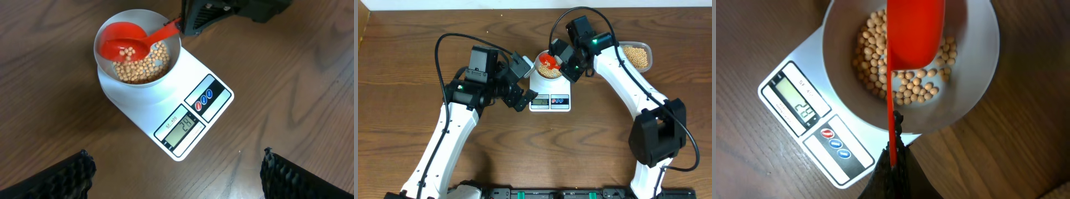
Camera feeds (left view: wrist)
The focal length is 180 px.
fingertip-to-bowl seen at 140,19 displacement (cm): left by 5.6 / up by 6.1 / forward by 22.5
